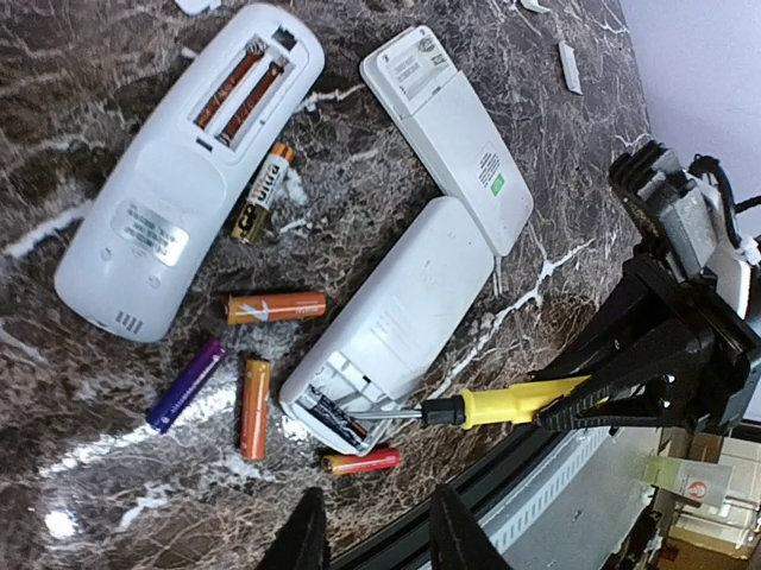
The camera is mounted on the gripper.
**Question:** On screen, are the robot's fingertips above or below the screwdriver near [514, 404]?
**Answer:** The robot's fingertips appear below the screwdriver near [514, 404] in the frame.

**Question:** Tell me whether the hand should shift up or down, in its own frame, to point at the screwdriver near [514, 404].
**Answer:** The gripper should go down.

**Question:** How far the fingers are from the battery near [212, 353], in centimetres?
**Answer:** My estimate: 8.5 cm.

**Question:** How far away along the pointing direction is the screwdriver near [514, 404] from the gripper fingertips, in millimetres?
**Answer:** It's 76 mm.

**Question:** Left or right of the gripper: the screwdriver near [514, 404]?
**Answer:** That's right.

